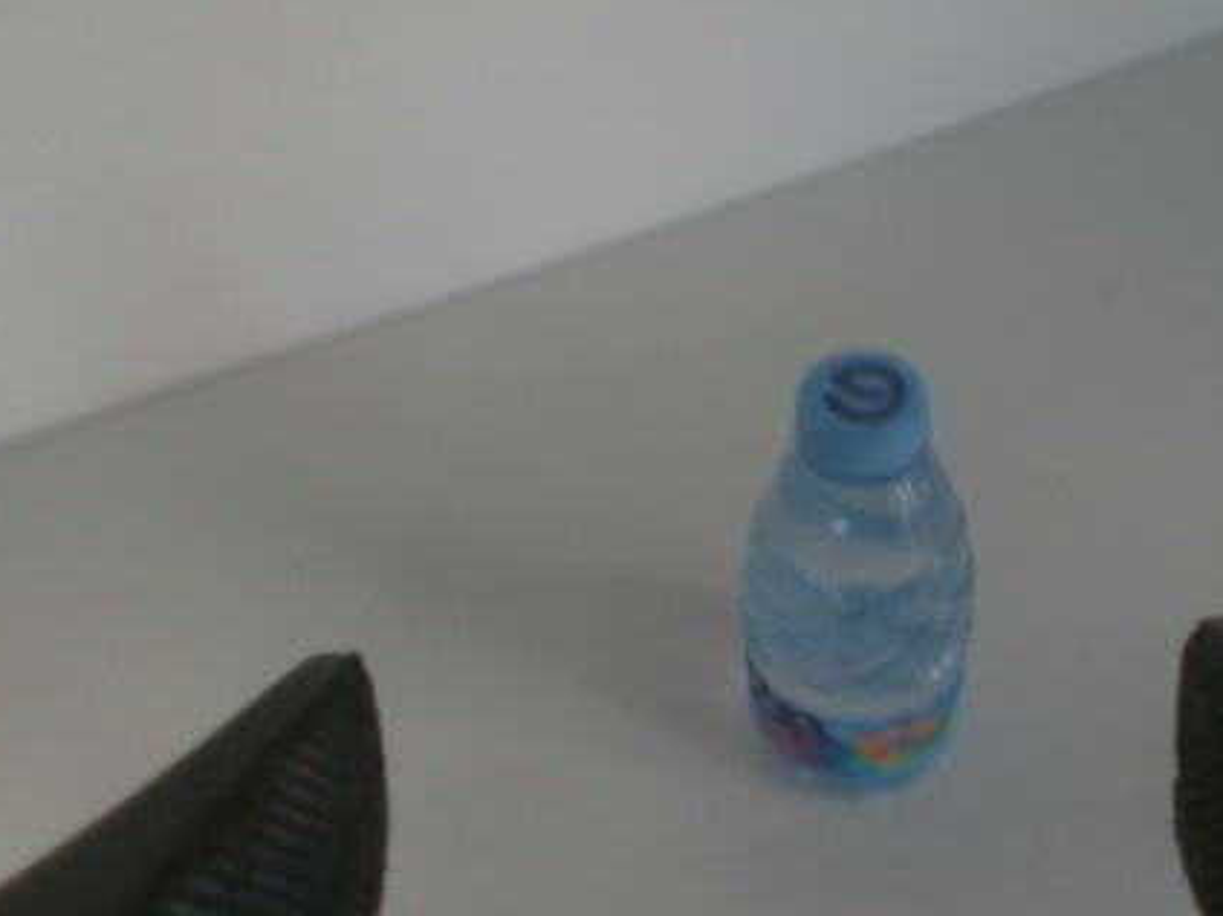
What gripper opening do I need for the bottle, in cm? Roughly is fine.
6 centimeters
What's the camera depth reading for the bottle?
A) 50 centimeters B) 32 centimeters
B
